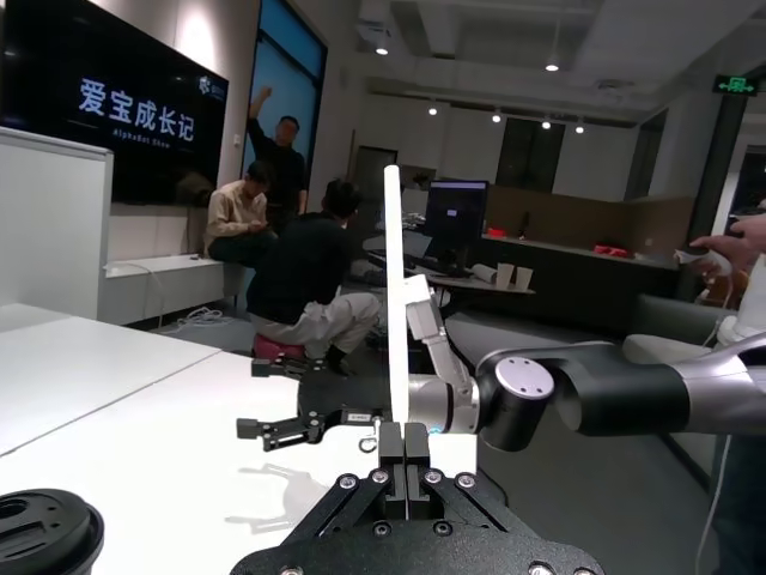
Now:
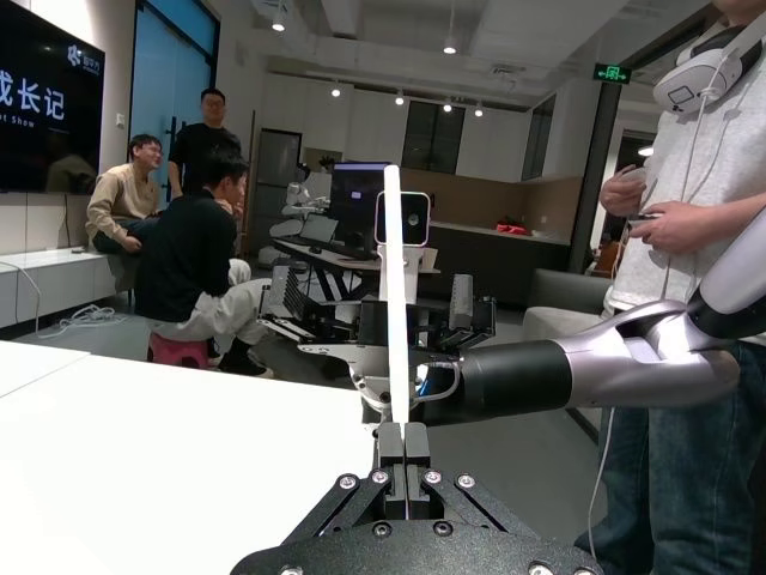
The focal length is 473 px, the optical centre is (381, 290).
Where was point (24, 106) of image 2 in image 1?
[163, 130]
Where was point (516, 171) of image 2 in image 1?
[619, 190]
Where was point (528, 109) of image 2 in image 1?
[635, 125]
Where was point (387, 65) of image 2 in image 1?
[485, 83]
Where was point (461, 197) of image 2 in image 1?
[557, 216]
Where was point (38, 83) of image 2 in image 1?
[175, 110]
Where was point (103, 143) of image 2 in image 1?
[222, 161]
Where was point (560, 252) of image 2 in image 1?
[667, 277]
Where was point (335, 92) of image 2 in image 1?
[432, 111]
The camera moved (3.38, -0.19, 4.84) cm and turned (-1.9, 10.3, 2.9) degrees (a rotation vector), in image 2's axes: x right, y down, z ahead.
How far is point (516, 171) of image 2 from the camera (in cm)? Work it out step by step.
In image 1: (619, 190)
Lens distortion: small
Corrected for the turn = (619, 190) rotated by (1.9, -10.3, -2.9) degrees = (516, 172)
Disparity in y = 172 - 171 = 1 px, too small to triangulate
Estimated depth ≈ 592.7 cm
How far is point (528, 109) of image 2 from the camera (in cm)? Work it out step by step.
In image 1: (635, 125)
Lens distortion: small
Corrected for the turn = (635, 125) rotated by (1.9, -10.3, -2.9) degrees = (528, 110)
Disparity in y = 110 - 109 = 1 px, too small to triangulate
Estimated depth ≈ 577.8 cm
